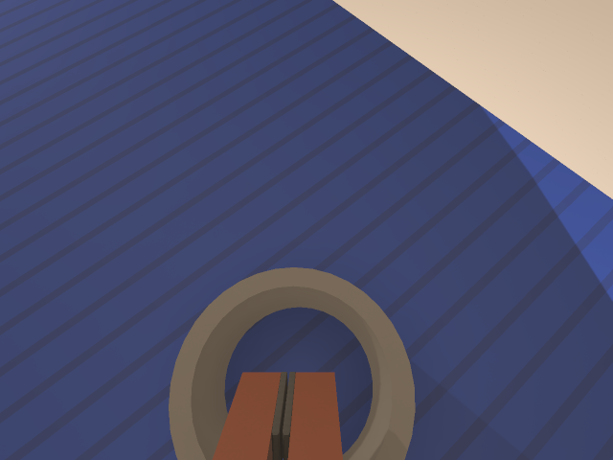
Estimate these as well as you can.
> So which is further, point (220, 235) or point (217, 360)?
Point (220, 235)
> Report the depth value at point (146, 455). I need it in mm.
157 millimetres
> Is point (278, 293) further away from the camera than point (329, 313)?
No
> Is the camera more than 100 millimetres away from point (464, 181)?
Yes
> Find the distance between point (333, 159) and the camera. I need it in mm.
222 millimetres
